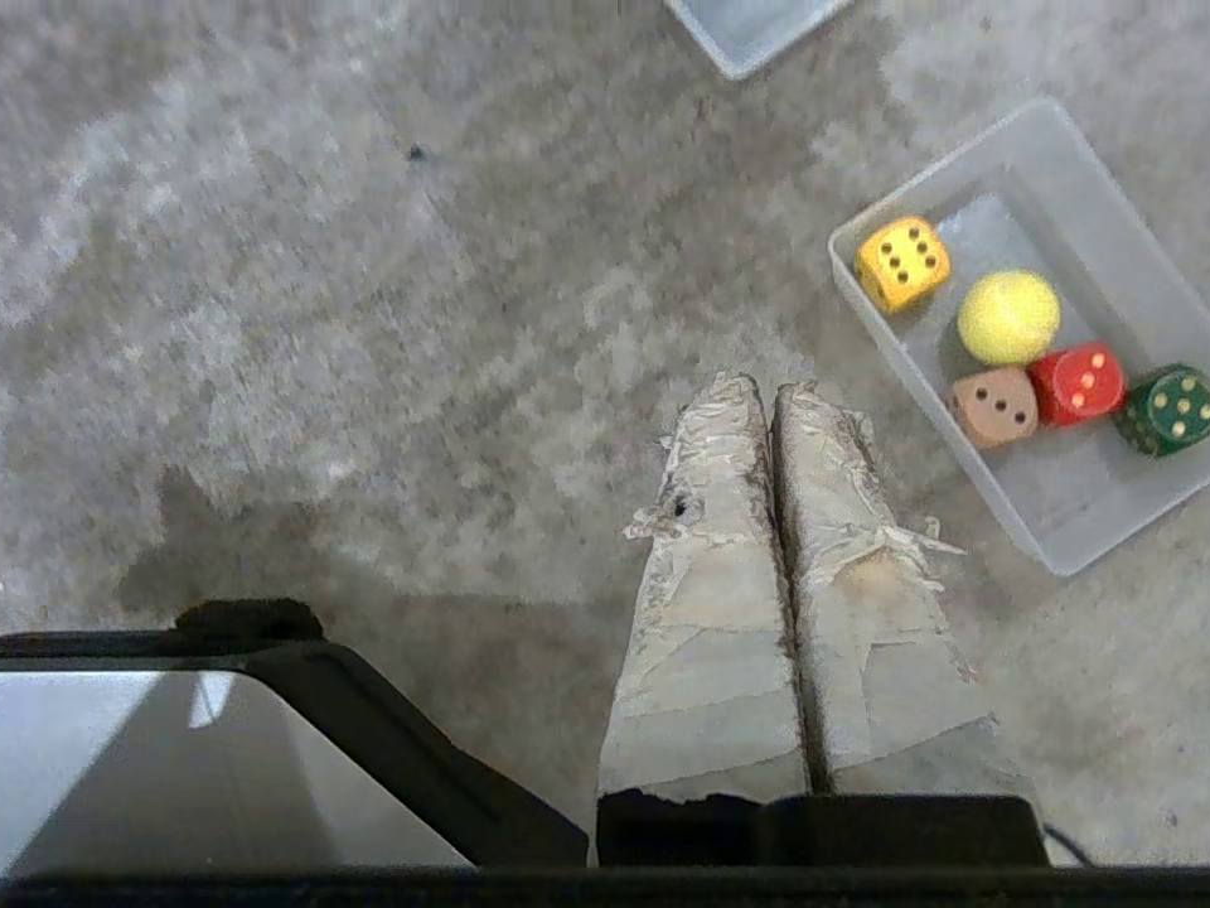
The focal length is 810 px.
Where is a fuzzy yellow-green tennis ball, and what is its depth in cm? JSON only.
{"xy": [1010, 317], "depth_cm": 53.4}
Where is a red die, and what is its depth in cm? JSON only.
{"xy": [1077, 376], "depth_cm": 53.5}
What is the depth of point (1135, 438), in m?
0.560
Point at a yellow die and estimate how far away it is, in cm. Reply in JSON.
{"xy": [903, 262], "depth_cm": 54.4}
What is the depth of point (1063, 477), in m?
0.581
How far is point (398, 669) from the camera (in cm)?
60.4
